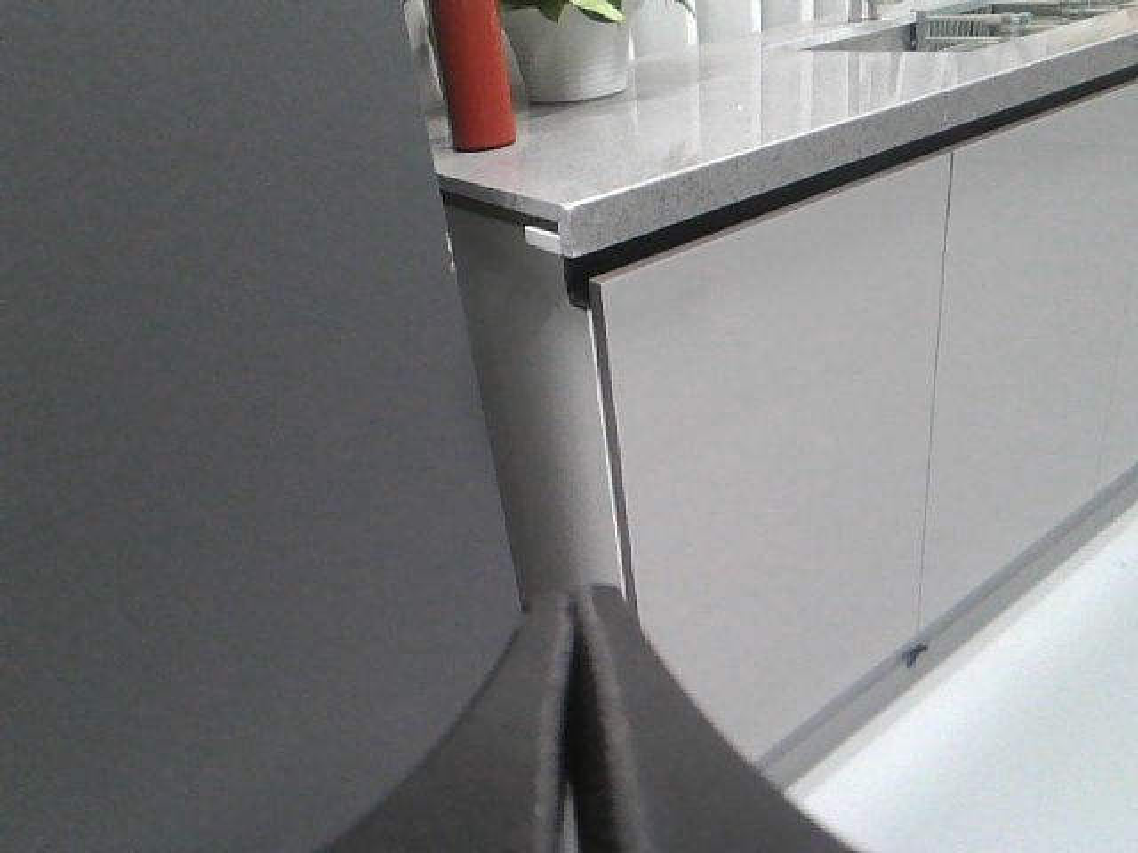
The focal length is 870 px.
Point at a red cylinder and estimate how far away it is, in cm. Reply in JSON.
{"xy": [468, 34], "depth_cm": 91.6}
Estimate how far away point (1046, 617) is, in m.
1.391
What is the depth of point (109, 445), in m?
0.541
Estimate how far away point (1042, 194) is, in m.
1.174
